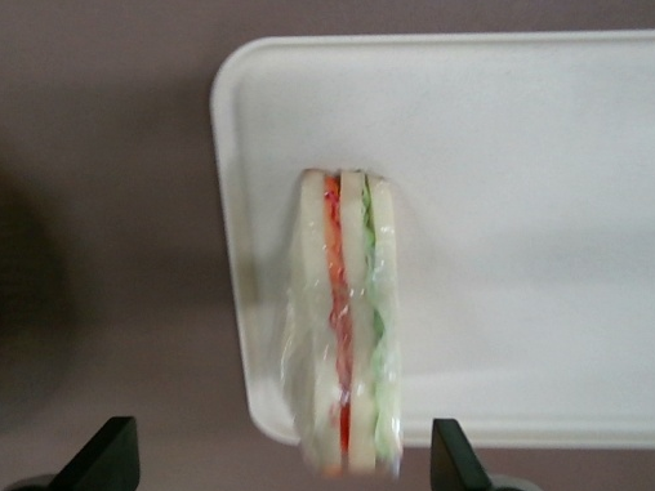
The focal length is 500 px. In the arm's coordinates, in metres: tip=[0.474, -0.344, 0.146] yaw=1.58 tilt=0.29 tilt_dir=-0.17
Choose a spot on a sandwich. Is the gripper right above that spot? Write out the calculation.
Sandwich: at (347, 334)
Spot straight below the gripper: (309, 287)
Gap right in the image ≈ 0.020 m
Gap up in the image ≈ -0.018 m
Image right, in the arm's axes = (cos(yaw), sin(yaw)) = (cos(1.58), sin(1.58)) = (-0.009, 1.000)
Image up, in the arm's axes = (-sin(yaw), cos(yaw)) = (-1.000, -0.009)
Move = gap right × image right + gap up × image up = 0.020 × (-0.009, 1.000) + (-0.018) × (-1.000, -0.009) = (0.018, 0.020) m
Goal = tip + move = (0.474, -0.344) + (0.018, 0.020) = (0.492, -0.324) m
Length of the move = √(0.018² + 0.020²) = 0.027 m
Lined up (within 0.02 m)? 0.027 ≥ 0.02, so no
